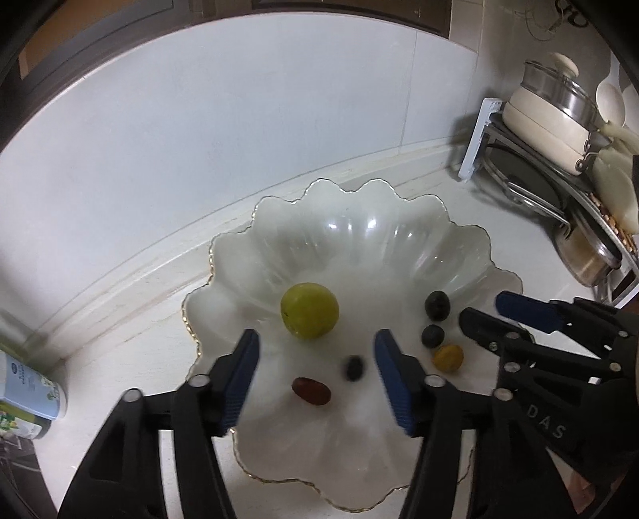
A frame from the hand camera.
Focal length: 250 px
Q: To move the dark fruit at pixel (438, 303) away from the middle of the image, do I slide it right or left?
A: Right.
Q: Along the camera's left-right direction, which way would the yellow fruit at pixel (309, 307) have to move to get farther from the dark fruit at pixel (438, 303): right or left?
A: Left.
